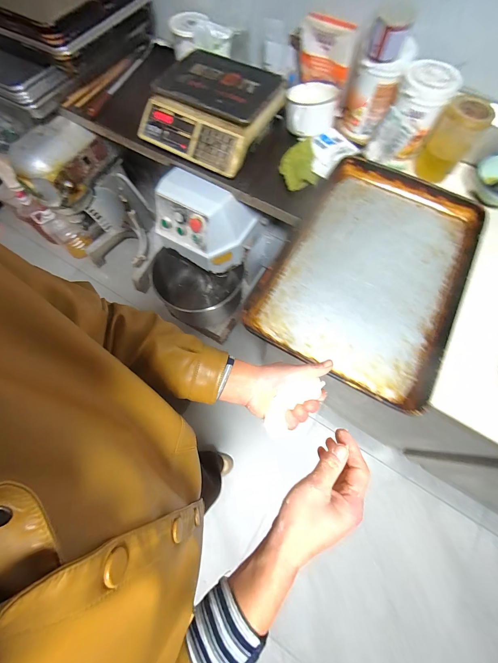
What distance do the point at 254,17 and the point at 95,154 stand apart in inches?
28.36

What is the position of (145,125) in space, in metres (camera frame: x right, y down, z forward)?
(-0.308, -0.616, 0.800)

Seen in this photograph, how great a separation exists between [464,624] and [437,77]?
6.062ft

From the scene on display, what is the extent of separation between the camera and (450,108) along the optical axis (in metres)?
0.64

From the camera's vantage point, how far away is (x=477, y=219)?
69.9cm

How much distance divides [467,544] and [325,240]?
1391 millimetres

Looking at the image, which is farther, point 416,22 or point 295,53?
point 295,53

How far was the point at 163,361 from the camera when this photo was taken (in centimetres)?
33.2

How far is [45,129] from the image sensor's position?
0.94m

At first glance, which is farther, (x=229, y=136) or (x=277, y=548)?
(x=229, y=136)

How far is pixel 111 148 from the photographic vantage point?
1073 millimetres

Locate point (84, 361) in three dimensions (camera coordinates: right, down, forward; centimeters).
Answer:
(-12.7, 2.4, 20.7)

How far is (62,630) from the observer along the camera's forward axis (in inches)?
4.87

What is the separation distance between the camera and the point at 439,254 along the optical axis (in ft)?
2.28

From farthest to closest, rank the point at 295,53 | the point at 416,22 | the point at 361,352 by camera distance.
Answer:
the point at 295,53
the point at 416,22
the point at 361,352

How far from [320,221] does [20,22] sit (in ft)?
3.30

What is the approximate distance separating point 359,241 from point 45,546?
0.78m

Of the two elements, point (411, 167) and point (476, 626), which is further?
point (476, 626)

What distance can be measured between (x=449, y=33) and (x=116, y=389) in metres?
1.08

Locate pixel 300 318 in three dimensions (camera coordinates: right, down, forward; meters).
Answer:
(0.120, -0.030, 0.625)

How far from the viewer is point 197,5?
0.96 meters

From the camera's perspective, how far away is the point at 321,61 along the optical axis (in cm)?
77.2

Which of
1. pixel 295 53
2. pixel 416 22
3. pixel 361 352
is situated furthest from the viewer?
pixel 295 53
